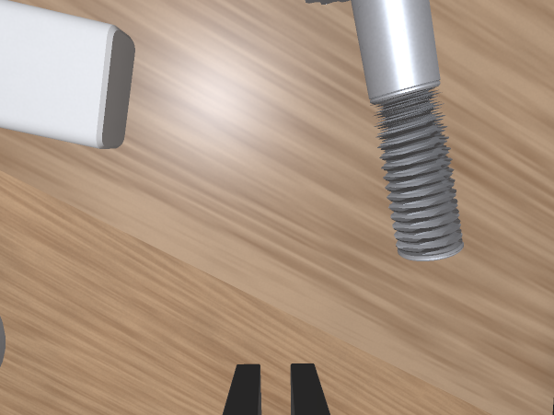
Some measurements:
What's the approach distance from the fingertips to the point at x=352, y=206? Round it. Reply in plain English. The along-axis distance from the fingertips to the point at x=352, y=206 works out to 5 centimeters.
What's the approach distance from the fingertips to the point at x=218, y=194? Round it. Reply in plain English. The along-axis distance from the fingertips to the point at x=218, y=194 works out to 4 centimeters.
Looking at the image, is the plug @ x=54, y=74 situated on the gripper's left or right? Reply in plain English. Relative to my fingers, the plug @ x=54, y=74 is on my left.
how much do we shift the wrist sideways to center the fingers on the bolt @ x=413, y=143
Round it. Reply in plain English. Compared with the fingertips, the bolt @ x=413, y=143 sits off to the side by 4 centimeters to the right.
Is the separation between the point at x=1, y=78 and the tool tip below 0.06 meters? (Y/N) N.
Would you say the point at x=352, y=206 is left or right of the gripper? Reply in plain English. Measured against the claw, the point at x=352, y=206 lies right.
